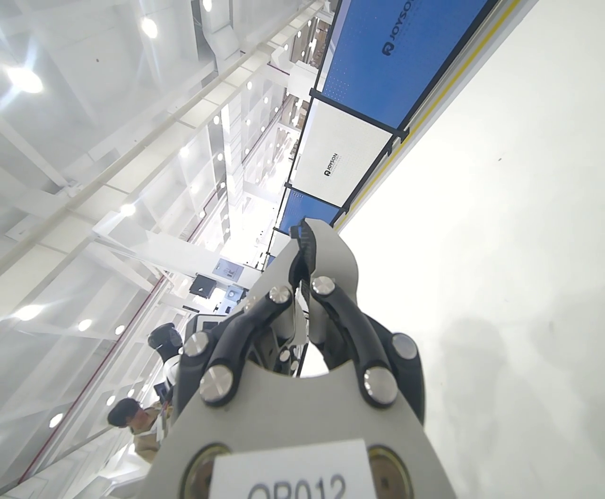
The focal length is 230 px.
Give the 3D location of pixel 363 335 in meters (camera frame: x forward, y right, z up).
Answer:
(0.071, 0.019, -0.032)

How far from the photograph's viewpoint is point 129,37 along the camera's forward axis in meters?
3.255

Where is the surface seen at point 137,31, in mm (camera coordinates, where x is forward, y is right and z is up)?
(3316, -2715, 3307)

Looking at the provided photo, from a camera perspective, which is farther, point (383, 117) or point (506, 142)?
point (383, 117)

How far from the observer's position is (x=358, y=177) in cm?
280.9

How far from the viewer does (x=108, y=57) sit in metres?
3.117

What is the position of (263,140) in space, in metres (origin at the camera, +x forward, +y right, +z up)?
(6.467, -1.288, 2.990)

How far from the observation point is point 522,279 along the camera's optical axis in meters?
0.169

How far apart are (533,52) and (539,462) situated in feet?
1.259

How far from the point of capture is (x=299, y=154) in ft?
9.103

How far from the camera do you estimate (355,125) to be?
7.559 feet

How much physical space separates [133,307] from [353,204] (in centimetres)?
555.9

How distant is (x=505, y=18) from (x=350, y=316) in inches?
88.29

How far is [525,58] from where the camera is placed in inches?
9.79

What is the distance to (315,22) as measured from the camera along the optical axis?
20.371 feet

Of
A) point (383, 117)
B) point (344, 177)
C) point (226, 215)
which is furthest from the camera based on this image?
point (226, 215)

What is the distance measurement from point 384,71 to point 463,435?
2.432m

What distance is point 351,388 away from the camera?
61 mm

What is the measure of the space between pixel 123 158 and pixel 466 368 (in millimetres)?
5265

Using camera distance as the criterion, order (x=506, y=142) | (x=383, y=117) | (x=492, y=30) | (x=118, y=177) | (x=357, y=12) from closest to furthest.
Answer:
(x=506, y=142), (x=492, y=30), (x=357, y=12), (x=383, y=117), (x=118, y=177)

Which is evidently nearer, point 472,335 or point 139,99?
point 472,335

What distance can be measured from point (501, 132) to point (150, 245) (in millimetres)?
5105

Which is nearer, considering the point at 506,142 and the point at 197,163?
the point at 506,142
